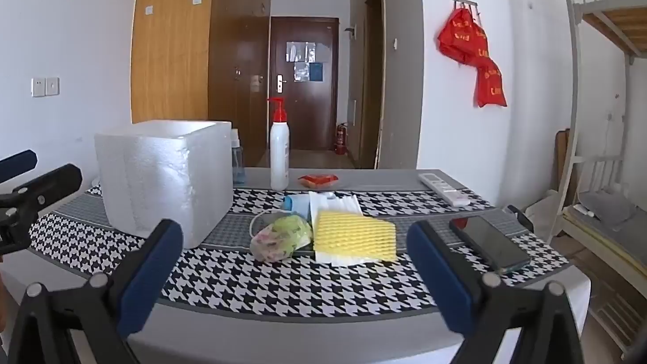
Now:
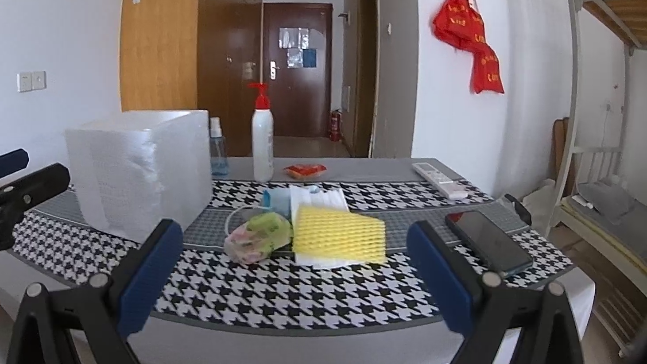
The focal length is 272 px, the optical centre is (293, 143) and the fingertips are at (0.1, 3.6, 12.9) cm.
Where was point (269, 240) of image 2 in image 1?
[292, 241]
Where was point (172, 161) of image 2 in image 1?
[202, 167]
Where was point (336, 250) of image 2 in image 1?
[353, 249]
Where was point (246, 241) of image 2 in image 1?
[271, 241]
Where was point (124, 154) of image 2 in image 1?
[157, 159]
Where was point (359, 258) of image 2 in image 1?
[373, 256]
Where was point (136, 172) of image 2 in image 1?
[169, 176]
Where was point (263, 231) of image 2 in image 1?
[286, 232]
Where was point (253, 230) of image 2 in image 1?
[278, 231]
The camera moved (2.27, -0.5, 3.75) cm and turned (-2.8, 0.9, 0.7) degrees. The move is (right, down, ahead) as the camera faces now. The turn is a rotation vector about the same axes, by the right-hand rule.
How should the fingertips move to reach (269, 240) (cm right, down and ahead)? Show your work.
In image 1: (292, 241)
Lens distortion: small
Without the rotation = (292, 241) rotated by (2.8, -0.9, -0.7) degrees = (289, 226)
Parallax in x = 289 - 269 = 20 px
Pixels from centre = 289 - 293 = -4 px
Depth = (focal length * move right - pixels from centre * move ahead) / parallax = (272 * 2.27 - (-4) * 3.75) / 20 = (617.44 - (-15)) / 20 = 632.44 / 20 = 31.6 cm
Right of the camera ~ -2.9 cm
Down from the camera ~ 11.8 cm
Offset = (right, down, depth) - fingertips = (-2.9, 11.8, 31.6) - (0.1, 3.6, 12.9) = (-3.0, 8.2, 18.7) cm
Would closing now pinch that exact spot? no
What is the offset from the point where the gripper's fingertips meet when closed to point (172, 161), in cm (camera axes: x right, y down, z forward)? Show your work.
In image 1: (202, 167)
Lens distortion: too large to triangulate
Depth ~ 32.8 cm
Right of the camera ~ -15.8 cm
Down from the camera ~ 2.3 cm
Offset = (right, down, depth) - fingertips = (-15.8, 2.3, 32.8) - (0.1, 3.6, 12.9) = (-15.9, -1.3, 19.9) cm
Would closing now pinch that exact spot? no
